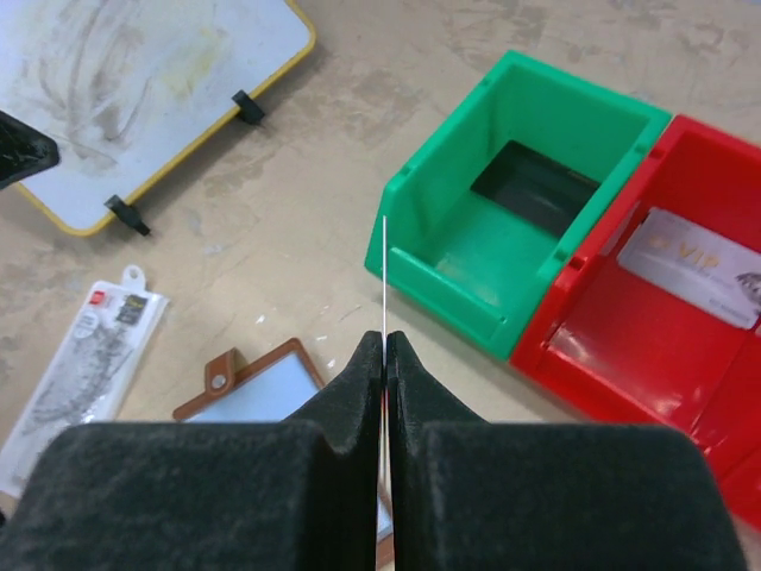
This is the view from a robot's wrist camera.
how far left-right is the pale silvery credit card relative to the hand
Use mm.
Answer: right by 199
I need the approach-axis distance from the fingertips to the pale silvery credit card. Use mm.
Answer: 142
